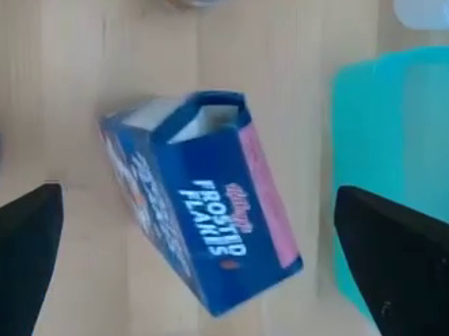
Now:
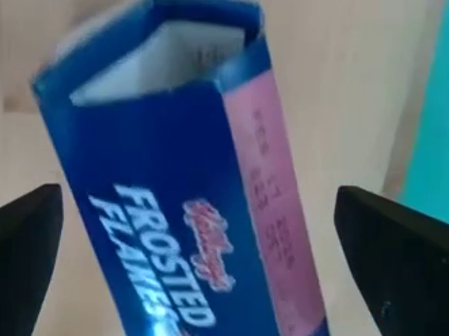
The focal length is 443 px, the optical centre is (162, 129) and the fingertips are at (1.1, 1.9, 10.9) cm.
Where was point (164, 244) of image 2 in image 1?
[219, 208]
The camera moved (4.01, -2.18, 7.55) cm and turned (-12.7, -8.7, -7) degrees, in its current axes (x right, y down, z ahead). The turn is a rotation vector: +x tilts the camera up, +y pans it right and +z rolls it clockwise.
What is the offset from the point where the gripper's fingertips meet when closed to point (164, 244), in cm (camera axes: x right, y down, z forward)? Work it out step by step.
Same point in image 1: (219, 208)
Lens distortion: small
With the camera's turn undone = (219, 208) rotated by (12.7, 8.7, 7) degrees = (284, 120)
Shift in y = 120 - 244 = -124 px
Pixels from centre = 120 - 129 = -9 px
Depth = (focal length * move down - pixels from centre * move ahead) / shift = (443 * (-2.18) - (-9) * 7.55) / (-124) = (-965.74 - (-67.95)) / (-124) = -897.79 / (-124) = 7.2 cm
Right of the camera = (x - centre x) * depth / focal length = (164 - 162) * 7.2 / 443 = 0.0 cm
Down from the camera = (y - centre y) * depth / focal length = (244 - 129) * 7.2 / 443 = 1.9 cm
From the fingertips = (right, down, depth) - fingertips = (0.0, 1.9, 7.2) - (1.1, 1.9, 10.9) = (-1.1, 0.0, -3.7) cm
Between the fingers? maybe
